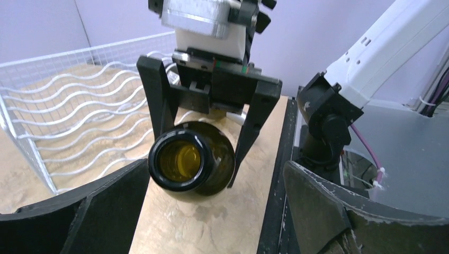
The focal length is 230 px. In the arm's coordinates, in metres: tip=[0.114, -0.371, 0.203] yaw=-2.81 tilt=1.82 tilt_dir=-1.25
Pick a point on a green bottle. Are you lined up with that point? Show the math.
Green bottle: pixel (178, 171)
Going straight down, the gripper lands: below the image
Gap right in the image ≈ -0.017 m
Gap up in the image ≈ -0.028 m (as if seen from straight overhead; perspective puts the point's pixel above the landing spot)
Image right, in the arm's axes = (cos(yaw), sin(yaw)) = (cos(-2.81), sin(-2.81)) = (-0.946, -0.326)
Image up, in the arm's axes = (-sin(yaw), cos(yaw)) = (0.326, -0.946)
Move = gap right × image right + gap up × image up = -0.017 × (-0.946, -0.326) + (-0.028) × (0.326, -0.946) = (0.007, 0.032) m
New position = tip + move = (0.114, -0.371) + (0.007, 0.032) = (0.121, -0.339) m
Distance to move = √(0.007² + 0.032²) = 0.033 m
Lined up (within 0.02 m)? 0.033 ≥ 0.02, so no
